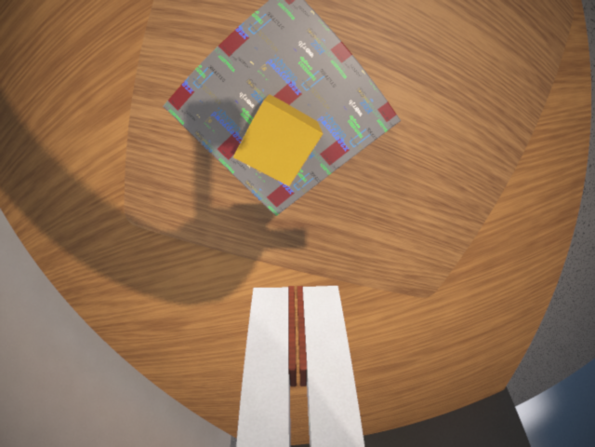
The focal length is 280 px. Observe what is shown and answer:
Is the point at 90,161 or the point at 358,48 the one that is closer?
the point at 358,48

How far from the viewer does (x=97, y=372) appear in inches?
16.28

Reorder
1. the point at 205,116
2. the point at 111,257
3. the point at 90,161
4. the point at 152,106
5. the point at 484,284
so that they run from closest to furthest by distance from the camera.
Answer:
the point at 205,116, the point at 152,106, the point at 90,161, the point at 111,257, the point at 484,284

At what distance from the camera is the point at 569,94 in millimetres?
185

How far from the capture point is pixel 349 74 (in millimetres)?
166

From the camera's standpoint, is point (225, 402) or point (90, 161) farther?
point (225, 402)

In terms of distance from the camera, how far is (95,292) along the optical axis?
320mm

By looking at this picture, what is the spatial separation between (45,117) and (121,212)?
5.40 inches

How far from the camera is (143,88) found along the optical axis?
193mm

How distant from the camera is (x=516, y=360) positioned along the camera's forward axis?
1.542ft

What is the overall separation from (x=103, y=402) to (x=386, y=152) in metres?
0.643

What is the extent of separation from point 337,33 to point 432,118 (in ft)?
0.347

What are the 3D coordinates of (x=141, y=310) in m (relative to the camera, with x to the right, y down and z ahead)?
(-0.211, 0.118, 0.334)

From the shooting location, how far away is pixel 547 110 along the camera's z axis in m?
0.198

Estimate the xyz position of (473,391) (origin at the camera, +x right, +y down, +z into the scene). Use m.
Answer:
(0.443, 0.422, 0.531)

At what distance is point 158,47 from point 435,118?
0.235m

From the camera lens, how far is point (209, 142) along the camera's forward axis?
0.189 m
